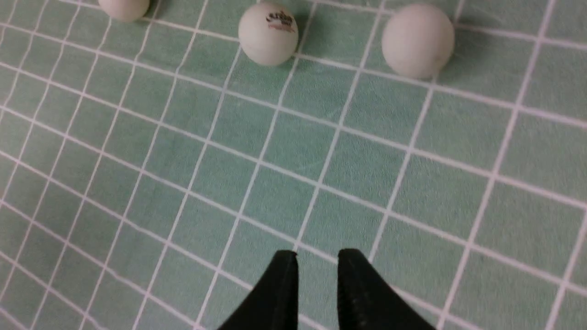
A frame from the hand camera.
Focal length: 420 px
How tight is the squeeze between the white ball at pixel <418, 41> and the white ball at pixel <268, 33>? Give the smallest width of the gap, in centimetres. 6.1
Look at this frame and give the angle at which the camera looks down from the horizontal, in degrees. 65
